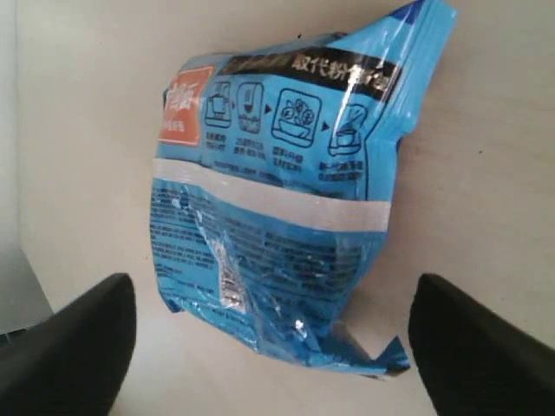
**Question:** Say the move that gets the fingers lined up with the blue packet near [276, 159]. I need it in centimeters. Round it. Leave out the unit. Use signs: + is right and up.
**Answer:** 0, 3

**Question:** How far must the end effector move forward until its tips are level with the blue packet near [276, 159]? I need it in centimeters. Round it. Leave out the unit.
**Answer:** 3

